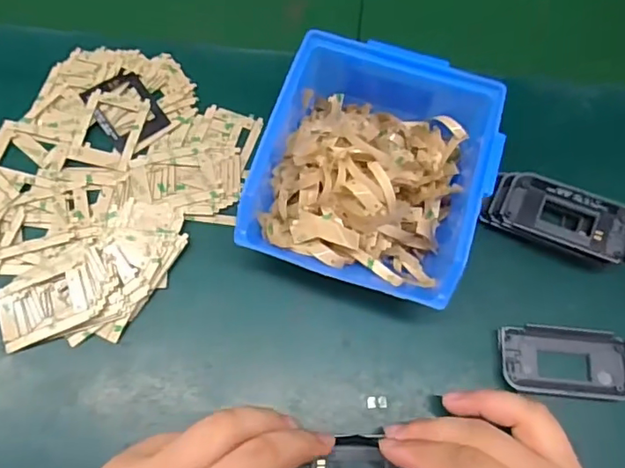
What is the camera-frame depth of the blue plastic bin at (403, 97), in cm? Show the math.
Edges: (417, 52), (337, 280)
Real size across the view ~ 14.3 cm
Size in pixels = sqrt((417 - 337)**2 + (280 - 52)**2) = 242 px
Focal length ~ 540 px
Distance = focal length * real size / size in pixels = 540 * 14.3 / 242 = 31.9 cm
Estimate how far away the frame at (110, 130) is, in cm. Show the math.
Edges: (106, 79), (143, 141)
Real size across the view ~ 4.8 cm
Size in pixels = sqrt((143 - 106)**2 + (141 - 79)**2) = 72 px
Distance = focal length * real size / size in pixels = 540 * 4.8 / 72 = 36.0 cm
